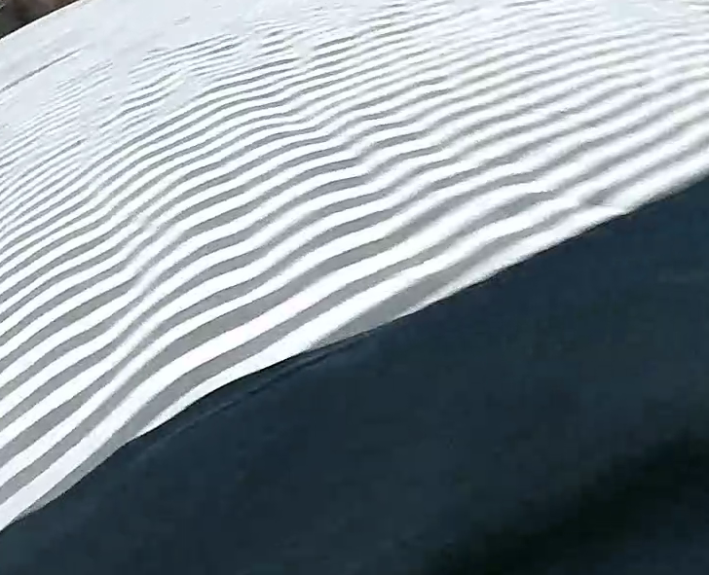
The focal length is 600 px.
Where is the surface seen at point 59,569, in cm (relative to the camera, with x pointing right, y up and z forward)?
(-9.1, -7.5, 14.8)

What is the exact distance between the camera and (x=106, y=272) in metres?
0.28

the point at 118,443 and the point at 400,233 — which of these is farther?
the point at 400,233

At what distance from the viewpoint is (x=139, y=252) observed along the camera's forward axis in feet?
0.94

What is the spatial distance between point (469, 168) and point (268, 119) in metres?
0.14

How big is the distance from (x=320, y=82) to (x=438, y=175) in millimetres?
158

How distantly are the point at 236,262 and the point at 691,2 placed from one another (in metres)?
0.56

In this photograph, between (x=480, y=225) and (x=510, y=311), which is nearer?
(x=510, y=311)

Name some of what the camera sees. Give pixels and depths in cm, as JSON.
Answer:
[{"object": "dark blue pants", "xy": [470, 408], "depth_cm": 16.8}, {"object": "bed sheet", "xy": [177, 195], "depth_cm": 31.6}]

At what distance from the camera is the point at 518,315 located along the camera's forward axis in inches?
7.55

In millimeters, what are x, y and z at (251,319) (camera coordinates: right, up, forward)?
(-39, -11, 227)

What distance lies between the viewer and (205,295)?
0.802 feet

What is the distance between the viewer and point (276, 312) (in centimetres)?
22.6

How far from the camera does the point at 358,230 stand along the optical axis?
0.847 ft

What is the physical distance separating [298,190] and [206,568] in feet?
0.63

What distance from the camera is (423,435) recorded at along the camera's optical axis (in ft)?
0.54

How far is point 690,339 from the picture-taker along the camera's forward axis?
17.5 cm

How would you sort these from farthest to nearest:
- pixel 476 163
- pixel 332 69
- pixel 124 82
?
pixel 124 82 > pixel 332 69 > pixel 476 163
